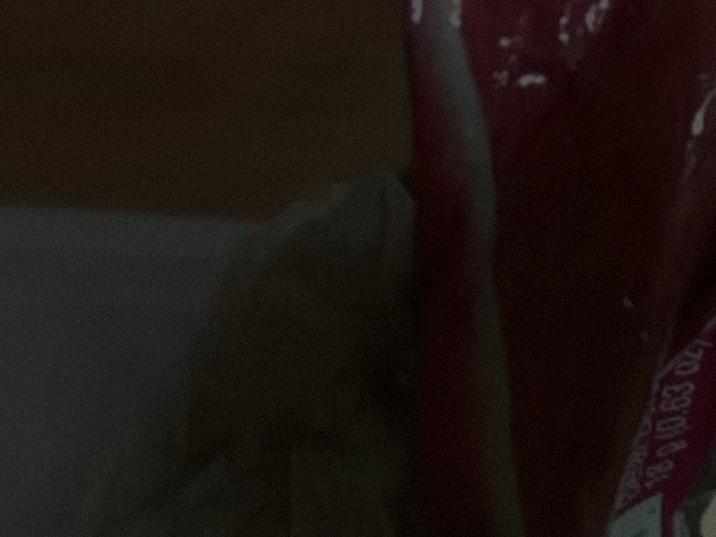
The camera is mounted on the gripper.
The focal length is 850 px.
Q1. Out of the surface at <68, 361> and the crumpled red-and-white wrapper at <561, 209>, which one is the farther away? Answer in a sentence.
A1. That would be the surface at <68, 361>.

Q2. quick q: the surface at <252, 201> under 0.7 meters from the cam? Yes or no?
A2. yes

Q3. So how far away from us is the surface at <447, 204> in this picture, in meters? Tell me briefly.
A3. Around 0.082 meters.

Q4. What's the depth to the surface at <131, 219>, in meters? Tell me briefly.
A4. Somewhere near 0.372 meters.

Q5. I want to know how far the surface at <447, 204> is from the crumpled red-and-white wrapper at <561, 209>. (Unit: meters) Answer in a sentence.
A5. It's about 0.011 meters.

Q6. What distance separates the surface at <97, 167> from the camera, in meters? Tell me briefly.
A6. Estimated at 0.382 meters.

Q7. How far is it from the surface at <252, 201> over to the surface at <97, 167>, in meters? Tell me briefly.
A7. roughly 0.067 meters

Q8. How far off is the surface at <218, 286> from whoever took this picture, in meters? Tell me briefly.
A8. 0.350 meters.

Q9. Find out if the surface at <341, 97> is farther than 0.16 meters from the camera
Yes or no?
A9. yes

